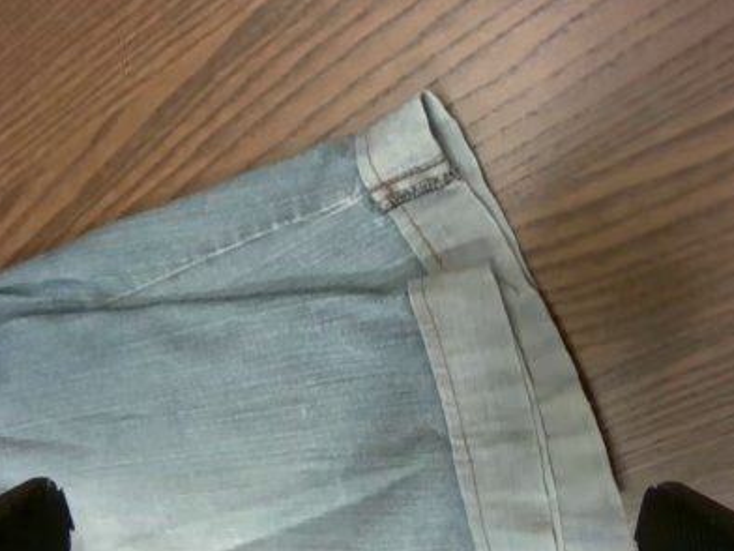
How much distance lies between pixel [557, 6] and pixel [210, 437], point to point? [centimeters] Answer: Looks like 24.2 centimeters.
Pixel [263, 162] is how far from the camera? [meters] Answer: Estimated at 0.265 meters.
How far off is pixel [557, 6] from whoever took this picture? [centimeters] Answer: Its depth is about 22.2 centimeters.
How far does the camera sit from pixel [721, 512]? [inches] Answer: 3.1 inches, roughly.
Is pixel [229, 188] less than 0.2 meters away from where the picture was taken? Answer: no
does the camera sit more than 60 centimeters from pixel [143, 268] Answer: no
